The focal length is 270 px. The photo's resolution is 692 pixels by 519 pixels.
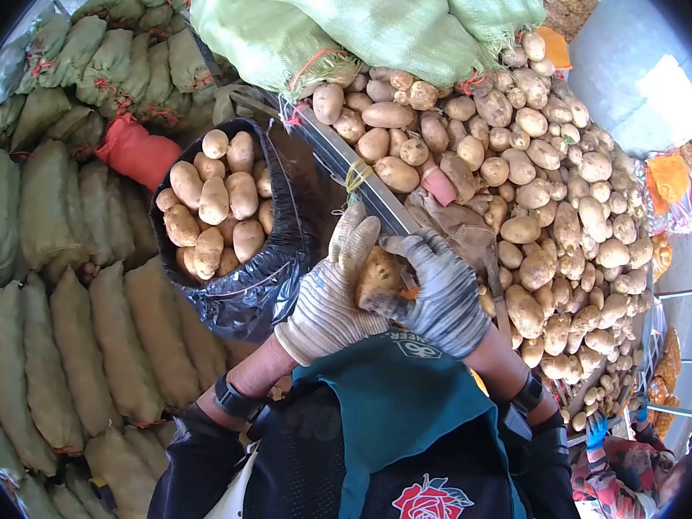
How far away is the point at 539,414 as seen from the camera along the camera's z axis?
8.69 inches

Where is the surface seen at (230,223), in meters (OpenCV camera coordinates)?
(-0.275, -0.088, 0.591)

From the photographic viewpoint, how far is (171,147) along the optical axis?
3.612ft

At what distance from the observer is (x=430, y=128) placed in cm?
46.5

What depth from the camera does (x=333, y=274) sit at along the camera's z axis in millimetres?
254

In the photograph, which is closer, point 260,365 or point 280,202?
point 260,365

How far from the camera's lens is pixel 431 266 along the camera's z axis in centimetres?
23.7

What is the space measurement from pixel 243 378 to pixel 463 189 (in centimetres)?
45.9

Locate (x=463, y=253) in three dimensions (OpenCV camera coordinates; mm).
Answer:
(224, -13, 472)

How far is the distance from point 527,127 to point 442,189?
252 millimetres

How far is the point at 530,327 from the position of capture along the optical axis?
1.290 ft

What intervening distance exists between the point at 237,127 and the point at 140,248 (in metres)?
1.002

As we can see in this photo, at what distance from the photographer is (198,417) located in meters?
0.239

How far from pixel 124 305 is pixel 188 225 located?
731 mm

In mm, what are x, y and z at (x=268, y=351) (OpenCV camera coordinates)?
(-85, 100, 269)

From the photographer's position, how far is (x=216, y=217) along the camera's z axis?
1.752 ft

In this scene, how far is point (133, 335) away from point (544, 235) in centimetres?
142.8

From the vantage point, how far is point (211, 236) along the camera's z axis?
1.759 feet

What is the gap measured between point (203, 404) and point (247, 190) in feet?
1.518
